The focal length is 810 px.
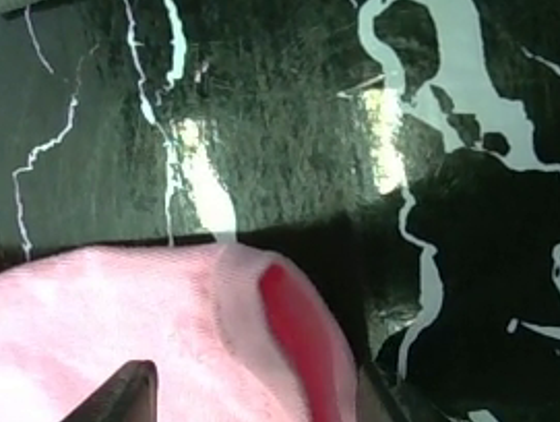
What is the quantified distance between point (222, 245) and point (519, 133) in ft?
0.20

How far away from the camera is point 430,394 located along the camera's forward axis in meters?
0.14

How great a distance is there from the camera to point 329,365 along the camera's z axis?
0.478ft

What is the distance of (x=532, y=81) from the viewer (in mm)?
116

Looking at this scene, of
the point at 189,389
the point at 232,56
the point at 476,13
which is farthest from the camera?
the point at 189,389

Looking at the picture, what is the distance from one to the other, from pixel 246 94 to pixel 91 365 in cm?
8.3

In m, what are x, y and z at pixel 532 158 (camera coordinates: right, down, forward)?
(0.037, -0.008, 0.120)

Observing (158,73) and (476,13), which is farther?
(158,73)

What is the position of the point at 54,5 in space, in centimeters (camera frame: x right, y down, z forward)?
(-4.5, -4.1, 16.5)

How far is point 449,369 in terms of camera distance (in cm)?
14.0

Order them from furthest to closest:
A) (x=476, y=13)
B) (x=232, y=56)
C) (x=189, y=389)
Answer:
(x=189, y=389), (x=232, y=56), (x=476, y=13)

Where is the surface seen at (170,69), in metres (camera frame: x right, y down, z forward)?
(-0.021, -0.026, 0.153)

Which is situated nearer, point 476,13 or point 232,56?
point 476,13

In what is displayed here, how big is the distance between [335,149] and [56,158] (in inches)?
2.85

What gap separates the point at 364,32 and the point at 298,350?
5.6 centimetres

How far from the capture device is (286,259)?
0.15 meters

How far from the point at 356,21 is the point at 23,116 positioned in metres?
0.09

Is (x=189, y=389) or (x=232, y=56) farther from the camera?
(x=189, y=389)

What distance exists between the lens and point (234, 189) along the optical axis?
154 mm

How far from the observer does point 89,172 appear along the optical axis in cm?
17.5

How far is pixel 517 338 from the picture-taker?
0.13 m

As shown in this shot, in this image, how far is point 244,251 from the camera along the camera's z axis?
0.495 feet

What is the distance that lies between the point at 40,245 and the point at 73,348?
0.03m
